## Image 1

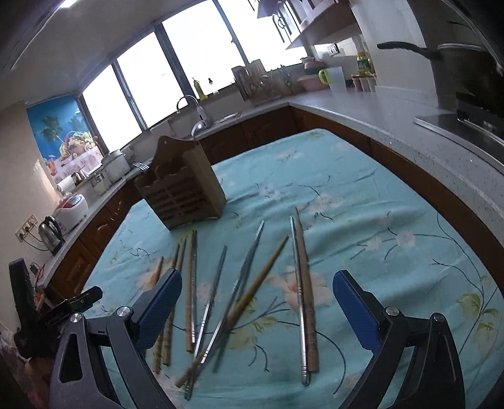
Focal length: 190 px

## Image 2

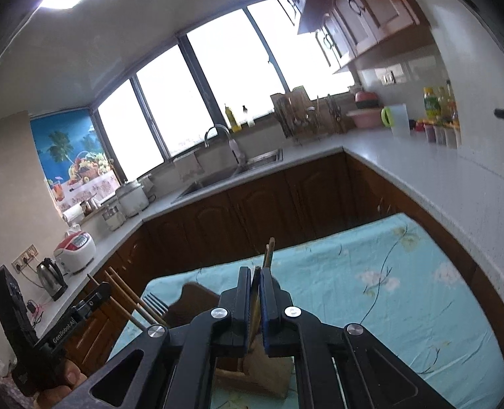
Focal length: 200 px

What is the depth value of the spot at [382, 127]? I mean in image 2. It's roughly 106.1 centimetres from the lens.
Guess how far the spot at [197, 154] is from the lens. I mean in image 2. Roughly 169.0 centimetres.
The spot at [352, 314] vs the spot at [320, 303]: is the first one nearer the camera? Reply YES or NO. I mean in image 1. YES.
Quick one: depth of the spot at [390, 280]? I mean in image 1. I'd say 15.0 centimetres.
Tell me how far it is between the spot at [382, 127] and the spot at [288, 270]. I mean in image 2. Just about 119.8 centimetres.
